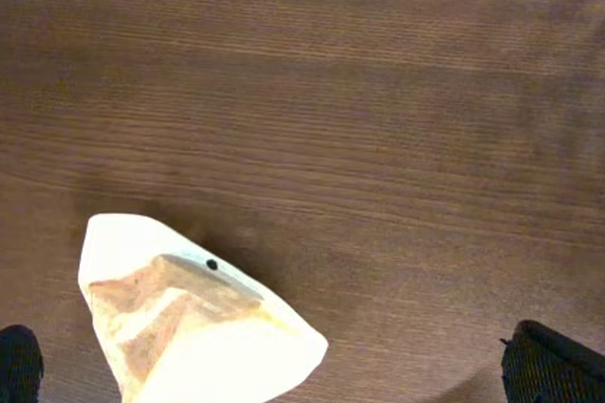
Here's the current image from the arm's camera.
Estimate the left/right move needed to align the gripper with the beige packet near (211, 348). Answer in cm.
3.6 to the left
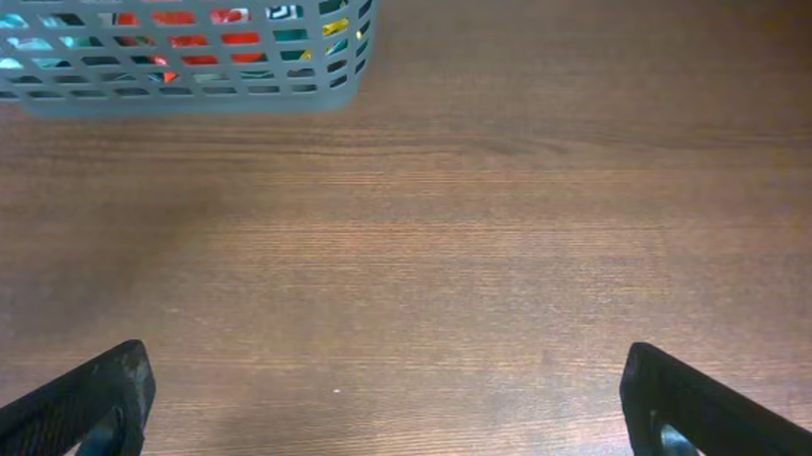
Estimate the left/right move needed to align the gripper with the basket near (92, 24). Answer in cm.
19.0 to the left
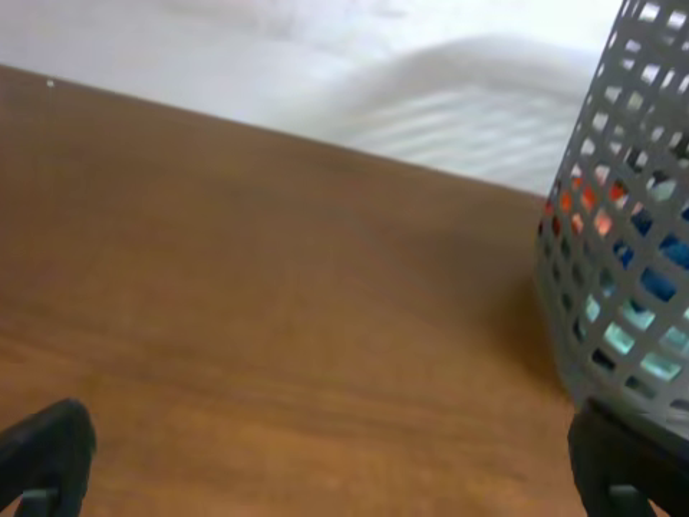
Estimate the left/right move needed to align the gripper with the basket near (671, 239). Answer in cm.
17.3 to the right
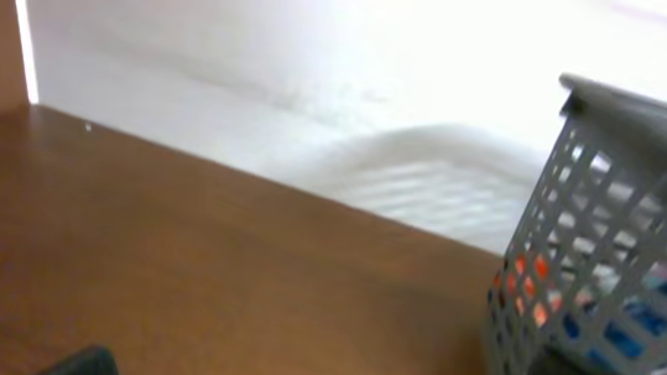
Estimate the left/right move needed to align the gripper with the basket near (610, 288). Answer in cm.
17.2 to the right
